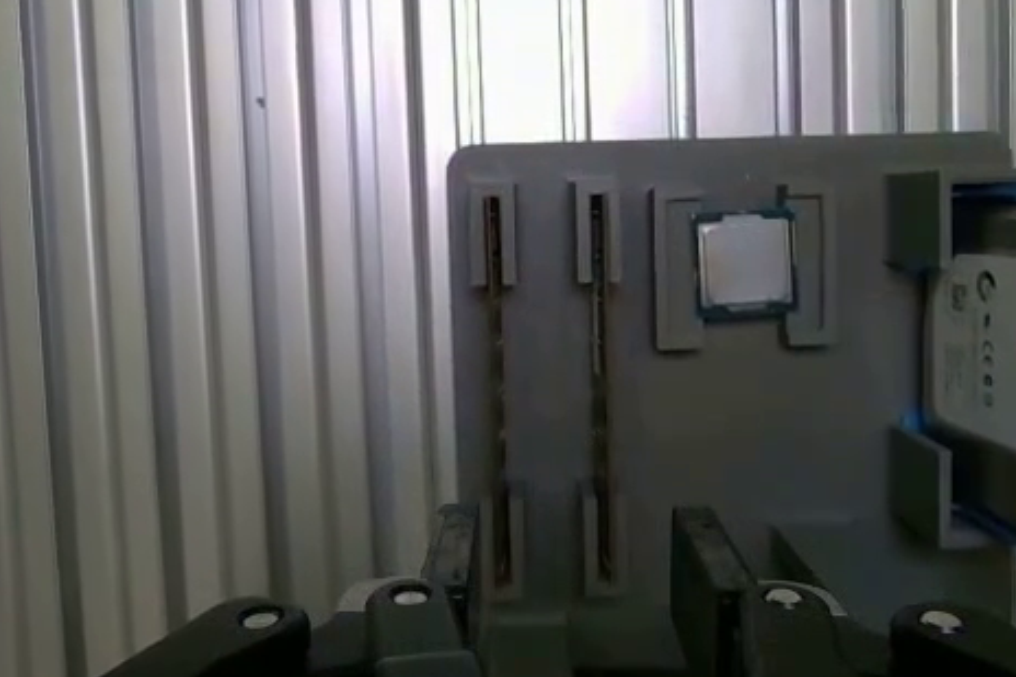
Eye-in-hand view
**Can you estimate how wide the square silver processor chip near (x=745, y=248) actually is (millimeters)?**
33 mm

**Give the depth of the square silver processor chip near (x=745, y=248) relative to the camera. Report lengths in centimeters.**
30.5 cm

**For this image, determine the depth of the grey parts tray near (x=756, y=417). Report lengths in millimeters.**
320 mm

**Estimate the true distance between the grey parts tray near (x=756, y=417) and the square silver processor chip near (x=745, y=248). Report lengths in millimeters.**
64 mm

